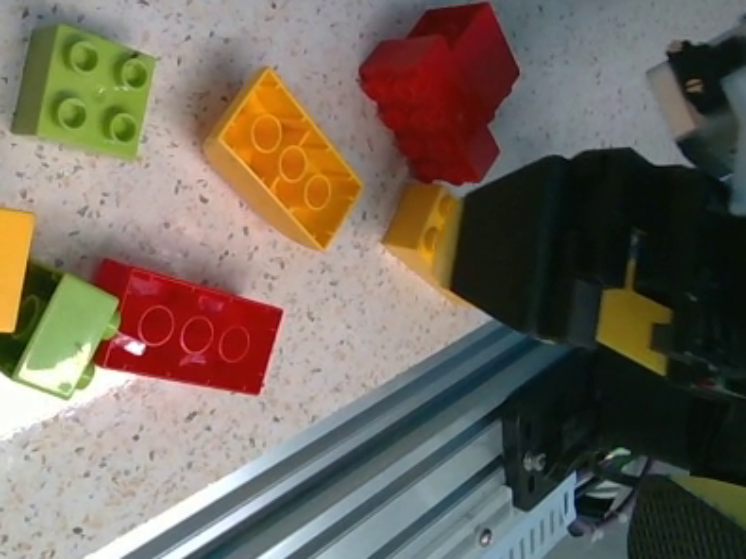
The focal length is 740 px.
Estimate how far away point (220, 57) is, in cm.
25.6
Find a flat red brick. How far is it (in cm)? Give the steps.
Location: (189, 325)
Edge pixels: (166, 379), (192, 282)
Size in pixels = √((192 − 166)² + (379 − 282)²) = 100 px
True size ≈ 3.2 cm
Distance = focal length × true size ÷ size in pixels = 740 × 3.2 ÷ 100 = 23.7 cm
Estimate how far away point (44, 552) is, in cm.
23.8
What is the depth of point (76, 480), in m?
0.242
